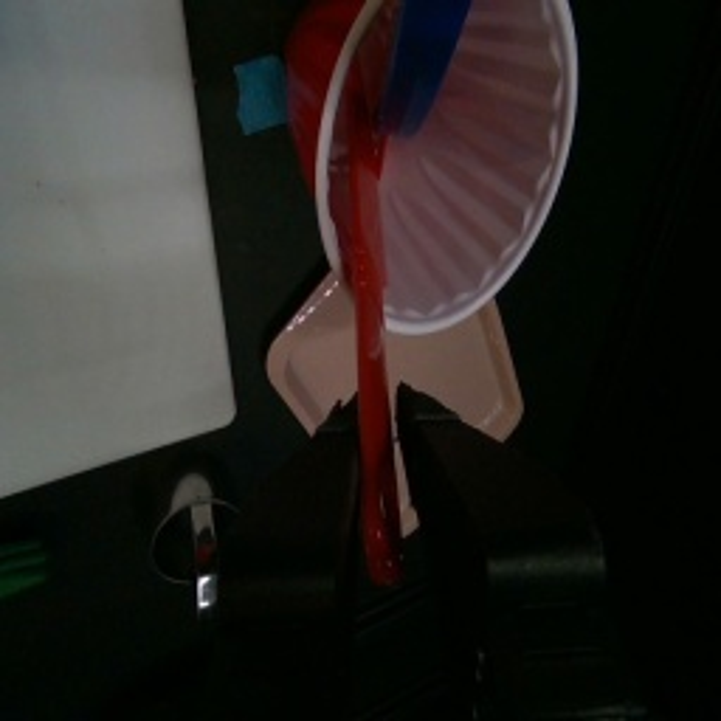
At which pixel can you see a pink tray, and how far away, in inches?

460,370, 14.5 inches

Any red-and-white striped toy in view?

No

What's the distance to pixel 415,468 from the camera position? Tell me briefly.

The camera is 4.7 inches from pixel 415,468.

